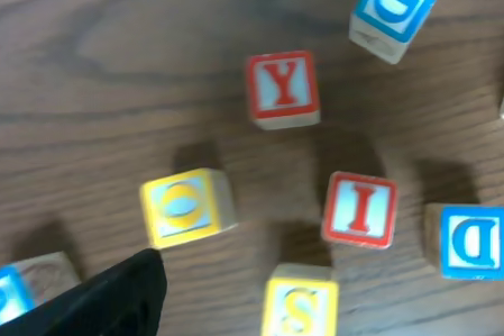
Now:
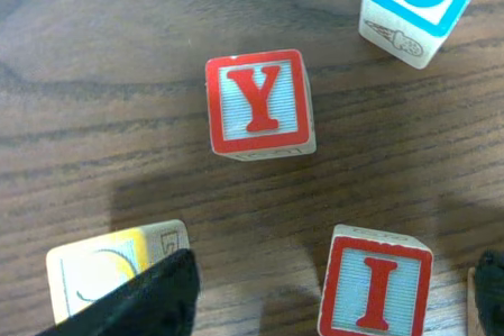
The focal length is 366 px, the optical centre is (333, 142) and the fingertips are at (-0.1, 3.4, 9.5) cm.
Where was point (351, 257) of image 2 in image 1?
[344, 185]
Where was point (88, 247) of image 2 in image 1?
[167, 184]
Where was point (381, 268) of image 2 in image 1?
[364, 192]
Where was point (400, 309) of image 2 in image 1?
[376, 219]
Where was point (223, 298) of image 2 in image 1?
[254, 227]
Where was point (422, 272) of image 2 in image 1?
[391, 195]
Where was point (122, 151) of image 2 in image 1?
[181, 123]
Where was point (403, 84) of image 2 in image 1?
[382, 75]
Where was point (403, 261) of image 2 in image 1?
[378, 188]
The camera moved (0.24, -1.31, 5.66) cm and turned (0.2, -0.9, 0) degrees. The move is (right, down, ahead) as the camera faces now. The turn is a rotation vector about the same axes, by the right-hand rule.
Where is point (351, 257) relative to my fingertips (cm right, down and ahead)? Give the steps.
In image 1: (344, 185)
Lens distortion: small
Corrected for the turn = (344, 185) rotated by (-0.2, 0.9, 0) degrees = (350, 186)
Parallax in y = 186 - 257 = -71 px
Pixels from centre = 186 - 142 = 44 px
Depth = (focal length × move down - pixels from centre × move ahead) / parallax = (366 × (-1.31) - 44 × 5.66) / (-71) = (-479.46 - 249.04) / (-71) = -728.5 / (-71) = 10.3 cm
Right of the camera = (x - centre x) × depth / focal length = (351 - 333) × 10.3 / 366 = 0.5 cm
Down from the camera = (y - centre y) × depth / focal length = (257 - 142) × 10.3 / 366 = 3.2 cm
Offset = (right, down, depth) - fingertips = (0.5, 3.2, 10.3) - (-0.1, 3.4, 9.5) = (0.6, -0.2, 0.8) cm
Between the fingers? maybe
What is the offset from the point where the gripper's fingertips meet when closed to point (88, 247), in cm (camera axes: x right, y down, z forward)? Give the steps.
In image 1: (167, 184)
Lens distortion: small
Corrected for the turn = (167, 184) rotated by (-0.2, 0.9, 0) degrees = (174, 185)
Parallax in x = 174 - 88 = 86 px
Pixels from centre = 174 - 333 = -159 px
Depth = (focal length × move right - pixels from centre × move ahead) / parallax = (366 × 0.24 - (-159) × 5.66) / 86 = (87.84 - (-899.94)) / 86 = 987.78 / 86 = 11.5 cm
Right of the camera = (x - centre x) × depth / focal length = (88 - 333) × 11.5 / 366 = -7.7 cm
Down from the camera = (y - centre y) × depth / focal length = (247 - 142) × 11.5 / 366 = 3.3 cm
Offset = (right, down, depth) - fingertips = (-7.7, 3.3, 11.5) - (-0.1, 3.4, 9.5) = (-7.6, -0.1, 2.0) cm
Between the fingers? no
